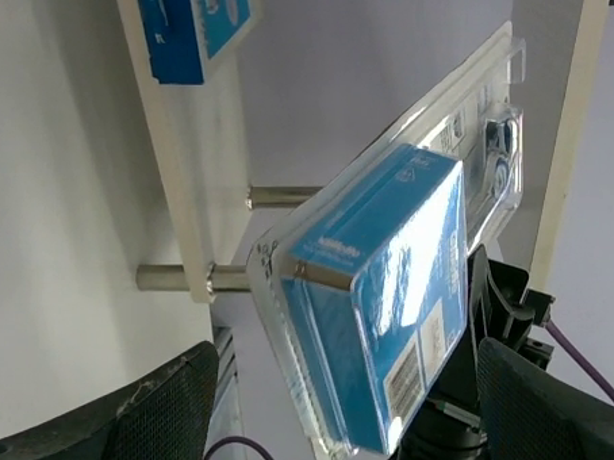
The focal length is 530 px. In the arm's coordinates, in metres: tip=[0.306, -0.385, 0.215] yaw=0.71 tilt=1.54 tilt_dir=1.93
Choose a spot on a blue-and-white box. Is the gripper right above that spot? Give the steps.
Blue-and-white box: pixel (373, 273)
Going straight down, the gripper lands at: (341, 349)
Offset right in the image ≈ -0.016 m (measured parallel to the ground, though from here the point appears right of the landing spot)
Offset up in the image ≈ 0.017 m
Image right, in the arm's axes = (cos(yaw), sin(yaw)) = (cos(0.71), sin(0.71)) = (0.758, 0.652)
Image up, in the arm's axes = (-sin(yaw), cos(yaw)) = (-0.652, 0.758)
Move = offset right * image right + offset up * image up = -0.016 * (0.758, 0.652) + 0.017 * (-0.652, 0.758) = (-0.023, 0.002) m
Goal = tip + move = (0.306, -0.385) + (-0.023, 0.002) = (0.283, -0.383) m
Length of the move = sqrt((-0.023)^2 + 0.002^2) = 0.023 m
Lined up (within 0.02 m)? 0.023 >= 0.02, so no
